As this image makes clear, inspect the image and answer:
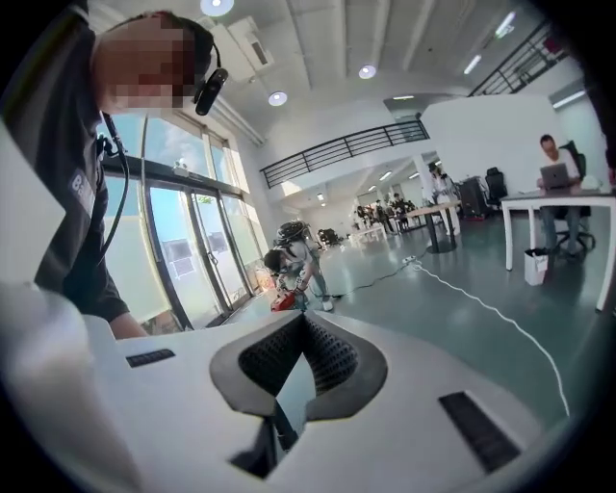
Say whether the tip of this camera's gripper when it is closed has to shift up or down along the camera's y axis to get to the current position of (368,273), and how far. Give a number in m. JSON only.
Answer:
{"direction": "down", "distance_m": 0.514}

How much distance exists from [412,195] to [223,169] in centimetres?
946.0

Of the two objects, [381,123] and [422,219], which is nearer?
[381,123]

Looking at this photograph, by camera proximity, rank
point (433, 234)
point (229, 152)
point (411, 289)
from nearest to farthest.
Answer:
point (411, 289) < point (433, 234) < point (229, 152)

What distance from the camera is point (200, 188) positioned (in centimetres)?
242.5

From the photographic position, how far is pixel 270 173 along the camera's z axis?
191.72 inches

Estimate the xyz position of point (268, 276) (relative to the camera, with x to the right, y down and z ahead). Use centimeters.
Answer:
(-84.4, 80.5, 321.5)

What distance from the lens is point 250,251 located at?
361.9cm

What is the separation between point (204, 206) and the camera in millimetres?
2464

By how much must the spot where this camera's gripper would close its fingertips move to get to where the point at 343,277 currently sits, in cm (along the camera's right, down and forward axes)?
(71.9, 62.9, 253.9)

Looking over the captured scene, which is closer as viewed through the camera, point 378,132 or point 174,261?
point 174,261

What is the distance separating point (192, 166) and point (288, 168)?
3.101 meters

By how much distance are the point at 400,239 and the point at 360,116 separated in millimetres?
4424

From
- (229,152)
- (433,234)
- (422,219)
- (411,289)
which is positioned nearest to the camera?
(411,289)

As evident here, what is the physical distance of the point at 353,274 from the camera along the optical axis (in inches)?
102.02

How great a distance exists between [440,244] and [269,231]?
166.30 inches

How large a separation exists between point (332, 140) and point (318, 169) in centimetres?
119.0

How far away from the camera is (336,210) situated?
8.232 m

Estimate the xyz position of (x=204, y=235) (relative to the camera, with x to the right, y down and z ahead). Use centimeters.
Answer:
(-178.6, -10.7, 229.6)

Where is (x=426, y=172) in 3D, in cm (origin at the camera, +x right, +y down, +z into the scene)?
(409.7, -231.3, 380.2)

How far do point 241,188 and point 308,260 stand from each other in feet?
10.768

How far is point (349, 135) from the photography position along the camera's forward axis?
4.158 meters

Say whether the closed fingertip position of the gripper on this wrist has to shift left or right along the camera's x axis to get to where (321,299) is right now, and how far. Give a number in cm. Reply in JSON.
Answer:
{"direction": "right", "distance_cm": 22.6}

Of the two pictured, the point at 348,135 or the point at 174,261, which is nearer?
the point at 174,261

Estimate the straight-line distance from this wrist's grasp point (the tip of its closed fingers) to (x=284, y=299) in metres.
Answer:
1.436

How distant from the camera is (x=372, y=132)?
4058 mm

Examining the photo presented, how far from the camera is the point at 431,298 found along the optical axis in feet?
3.794
